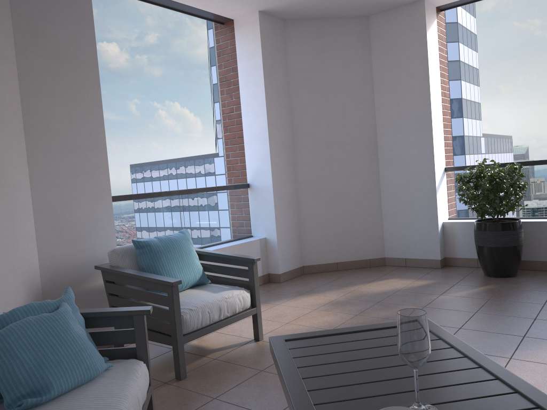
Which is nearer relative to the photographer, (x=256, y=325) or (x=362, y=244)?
(x=256, y=325)

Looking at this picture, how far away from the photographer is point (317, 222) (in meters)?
5.48

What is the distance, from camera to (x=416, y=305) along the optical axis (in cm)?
391

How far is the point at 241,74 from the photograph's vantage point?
519cm

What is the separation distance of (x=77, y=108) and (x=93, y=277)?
1209mm

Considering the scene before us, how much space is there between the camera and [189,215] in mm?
4595

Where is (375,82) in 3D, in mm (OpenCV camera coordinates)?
(1174, -1414, 5465)

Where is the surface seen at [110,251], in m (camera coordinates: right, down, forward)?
(-1.10, 0.32, 3.20)

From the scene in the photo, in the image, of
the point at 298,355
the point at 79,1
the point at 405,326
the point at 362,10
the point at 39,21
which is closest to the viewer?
the point at 405,326

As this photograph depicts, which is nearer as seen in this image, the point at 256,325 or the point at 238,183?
the point at 256,325

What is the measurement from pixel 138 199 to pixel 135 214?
0.43 feet

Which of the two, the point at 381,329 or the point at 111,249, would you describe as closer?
the point at 381,329

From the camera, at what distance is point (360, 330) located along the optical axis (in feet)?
6.59

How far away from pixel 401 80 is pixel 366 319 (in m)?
2.87

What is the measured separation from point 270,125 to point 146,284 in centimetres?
265

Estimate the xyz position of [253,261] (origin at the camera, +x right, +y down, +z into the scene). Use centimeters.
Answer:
(-14, 39, 330)

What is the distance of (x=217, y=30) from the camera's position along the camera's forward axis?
17.5ft

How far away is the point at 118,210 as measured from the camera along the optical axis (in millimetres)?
3981

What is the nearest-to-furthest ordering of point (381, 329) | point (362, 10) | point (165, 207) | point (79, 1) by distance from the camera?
point (381, 329) → point (79, 1) → point (165, 207) → point (362, 10)

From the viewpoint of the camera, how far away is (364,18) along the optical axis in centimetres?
543

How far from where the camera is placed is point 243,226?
5.21 meters

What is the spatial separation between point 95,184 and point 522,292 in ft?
11.7

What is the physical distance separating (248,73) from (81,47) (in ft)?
6.84
